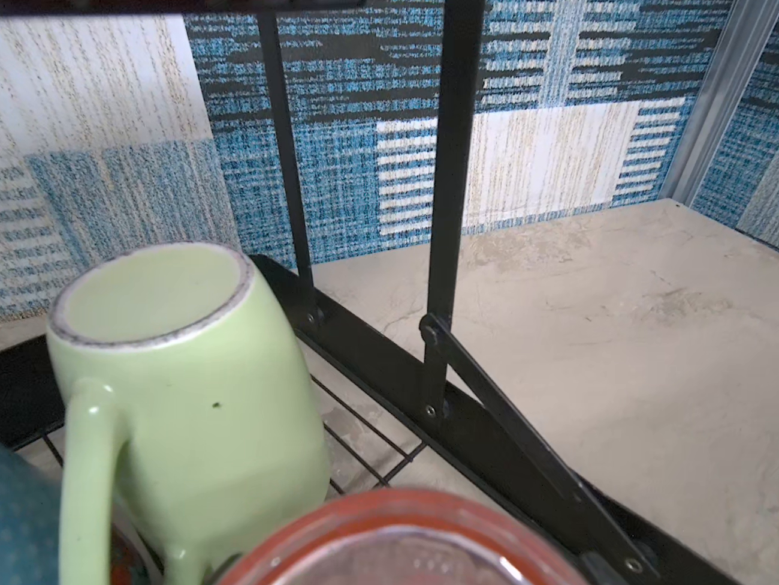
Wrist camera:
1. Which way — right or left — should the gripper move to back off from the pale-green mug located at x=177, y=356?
right
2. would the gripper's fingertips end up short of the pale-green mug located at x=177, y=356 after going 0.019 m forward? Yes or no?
Yes.
